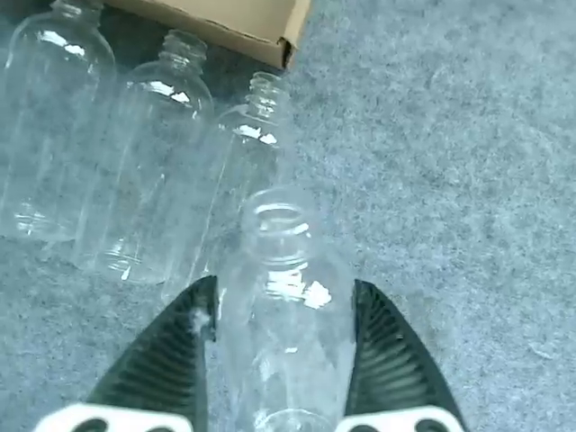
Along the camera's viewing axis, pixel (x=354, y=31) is 20.1 centimeters out.
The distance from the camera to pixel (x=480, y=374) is 22.0 centimeters.
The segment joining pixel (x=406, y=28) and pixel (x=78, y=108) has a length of 16.6 centimeters.
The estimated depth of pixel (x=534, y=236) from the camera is 21.4 centimeters.
